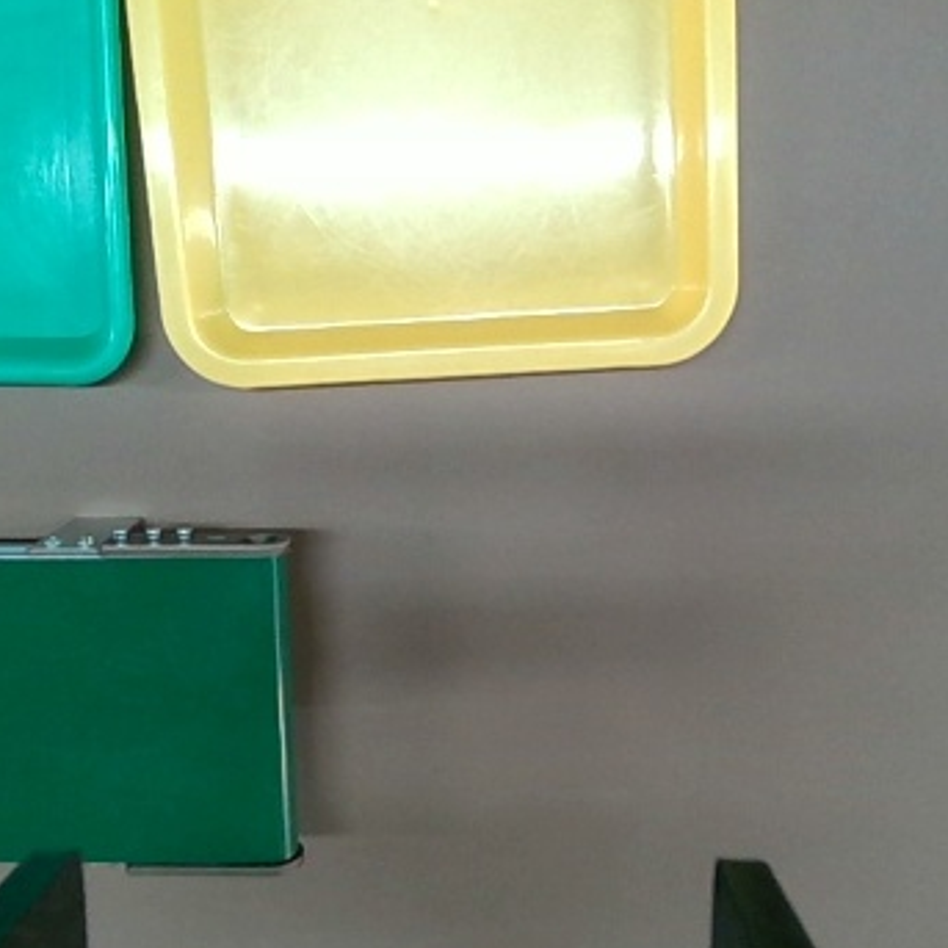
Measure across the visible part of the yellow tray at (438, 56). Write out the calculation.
Actual span ≈ 26.3 cm
Edges: (139, 108), (733, 103)
Span in the image = √((733 - 139)² + (108 - 103)²) = 594 px
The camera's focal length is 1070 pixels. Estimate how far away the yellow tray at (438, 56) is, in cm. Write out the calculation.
Distance = focal length × actual span / span in the image = 1070 × 26.3 / 594 = 47.4 cm
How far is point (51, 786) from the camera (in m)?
0.49
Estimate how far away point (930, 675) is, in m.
0.55
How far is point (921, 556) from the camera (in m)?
0.54
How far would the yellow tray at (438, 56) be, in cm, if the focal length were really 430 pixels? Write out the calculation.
Distance = focal length × actual span / span in the image = 430 × 26.3 / 594 = 19.0 cm
